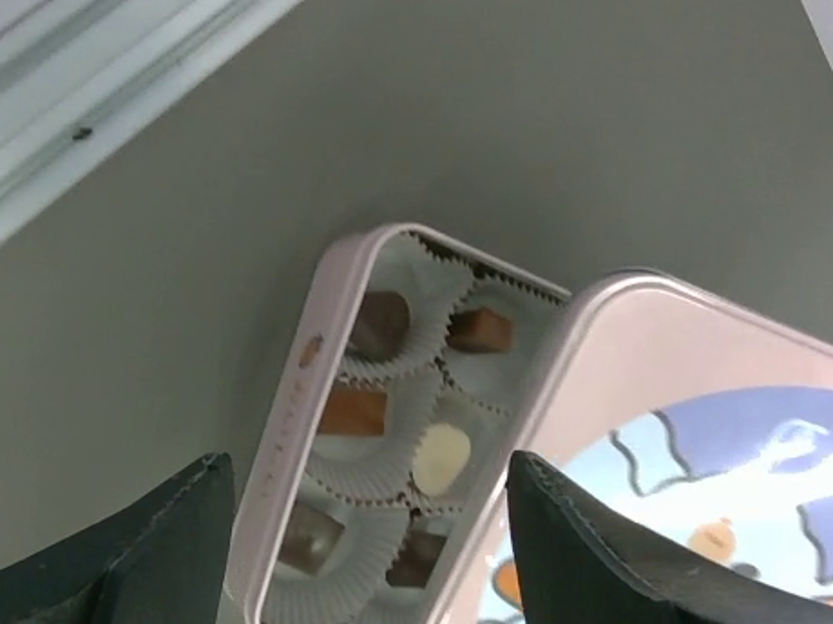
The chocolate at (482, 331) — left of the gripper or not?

no

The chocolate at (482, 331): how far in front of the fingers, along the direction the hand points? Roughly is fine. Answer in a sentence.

The approach depth from the fingertips to the chocolate at (482, 331) is about 14 cm.

